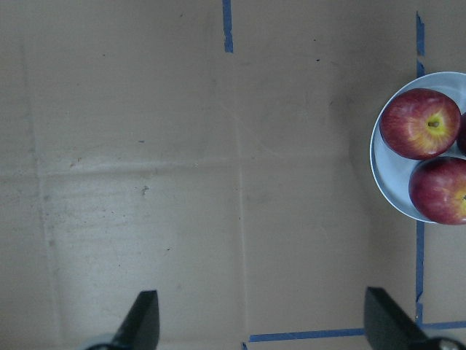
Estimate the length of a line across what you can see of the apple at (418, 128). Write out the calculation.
Real size ≈ 7.6 cm
Opposite edges: (411, 158), (428, 89)
Size in the image = sqrt((428 - 411)^2 + (158 - 89)^2) = 71 px
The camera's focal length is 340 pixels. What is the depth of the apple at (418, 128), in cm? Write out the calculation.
Depth = focal length * real size / size in the image = 340 * 7.6 / 71 = 36.4 cm
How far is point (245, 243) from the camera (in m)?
0.437
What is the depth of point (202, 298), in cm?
44.4
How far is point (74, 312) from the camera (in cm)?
44.0
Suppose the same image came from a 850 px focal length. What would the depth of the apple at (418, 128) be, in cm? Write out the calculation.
Depth = focal length * real size / size in the image = 850 * 7.6 / 71 = 91.0 cm
